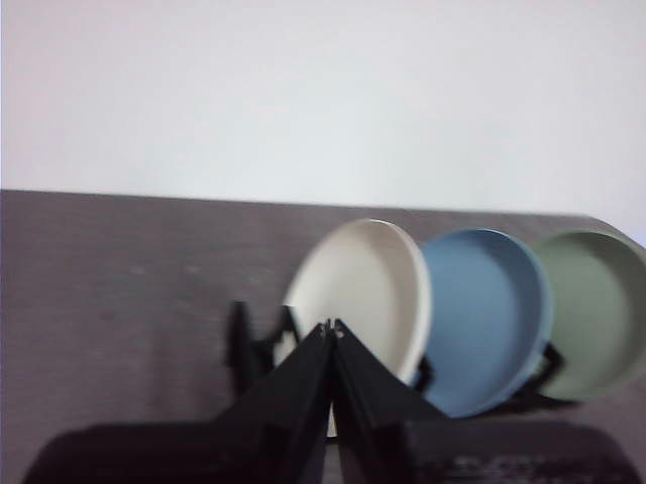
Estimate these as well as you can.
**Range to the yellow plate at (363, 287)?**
Estimated at 45.2 cm.

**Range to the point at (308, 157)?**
Estimated at 79.4 cm.

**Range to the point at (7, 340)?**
Estimated at 44.4 cm.

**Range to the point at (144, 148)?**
Estimated at 69.6 cm.

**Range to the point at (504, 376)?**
Estimated at 41.1 cm.

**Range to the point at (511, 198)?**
Estimated at 100.4 cm.

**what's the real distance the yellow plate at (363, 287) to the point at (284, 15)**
I get 43.0 cm.

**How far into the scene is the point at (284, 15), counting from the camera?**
The depth is 65.3 cm.

